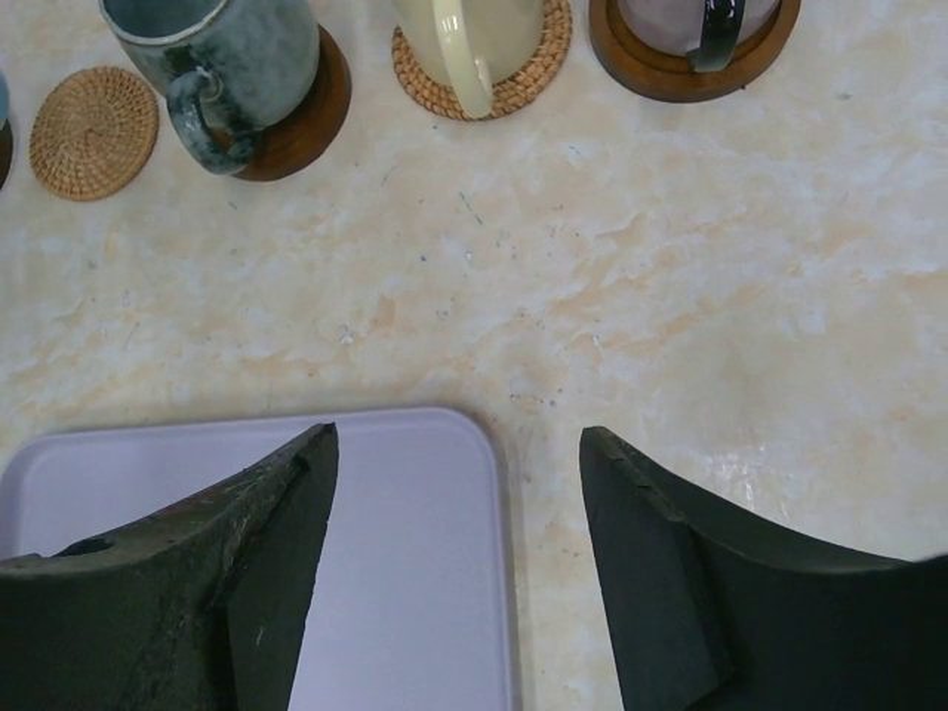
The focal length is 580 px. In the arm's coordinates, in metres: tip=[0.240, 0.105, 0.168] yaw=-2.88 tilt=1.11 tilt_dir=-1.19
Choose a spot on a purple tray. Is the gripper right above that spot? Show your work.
Purple tray: at (409, 613)
Going straight down, the gripper lands at: (531, 465)
Error right in the picture ≈ -0.064 m
Error up in the picture ≈ -0.075 m
Picture right, in the arm's axes = (cos(yaw), sin(yaw)) = (cos(-2.88), sin(-2.88)) = (-0.966, -0.259)
Picture up, in the arm's axes = (-sin(yaw), cos(yaw)) = (0.259, -0.966)
Move = error right × picture right + error up × picture up = -0.064 × (-0.966, -0.259) + (-0.075) × (0.259, -0.966) = (0.042, 0.089) m
Goal = tip + move = (0.240, 0.105) + (0.042, 0.089) = (0.282, 0.194) m
Length of the move = √(0.042² + 0.089²) = 0.098 m
Lined up (within 0.02 m)? 0.098 ≥ 0.02, so no
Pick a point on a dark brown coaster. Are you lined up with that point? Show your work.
Dark brown coaster: at (291, 144)
Going straight down, the gripper lands at: (531, 465)
Error right in the picture ≈ -0.138 m
Error up in the picture ≈ 0.189 m
Picture right, in the arm's axes = (cos(yaw), sin(yaw)) = (cos(-2.88), sin(-2.88)) = (-0.966, -0.259)
Picture up, in the arm's axes = (-sin(yaw), cos(yaw)) = (0.259, -0.966)
Move = error right × picture right + error up × picture up = -0.138 × (-0.966, -0.259) + 0.189 × (0.259, -0.966) = (0.182, -0.147) m
Goal = tip + move = (0.240, 0.105) + (0.182, -0.147) = (0.422, -0.042) m
Length of the move = √(0.182² + (-0.147)²) = 0.234 m
Lined up (within 0.02 m)? 0.234 ≥ 0.02, so no
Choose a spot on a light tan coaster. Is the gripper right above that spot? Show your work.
Light tan coaster: at (94, 137)
Going straight down, the gripper lands at: (531, 465)
Error right in the picture ≈ -0.287 m
Error up in the picture ≈ 0.217 m
Picture right, in the arm's axes = (cos(yaw), sin(yaw)) = (cos(-2.88), sin(-2.88)) = (-0.966, -0.259)
Picture up, in the arm's axes = (-sin(yaw), cos(yaw)) = (0.259, -0.966)
Move = error right × picture right + error up × picture up = -0.287 × (-0.966, -0.259) + 0.217 × (0.259, -0.966) = (0.333, -0.135) m
Goal = tip + move = (0.240, 0.105) + (0.333, -0.135) = (0.573, -0.030) m
Length of the move = √(0.333² + (-0.135)²) = 0.359 m
Lined up (within 0.02 m)? 0.359 ≥ 0.02, so no
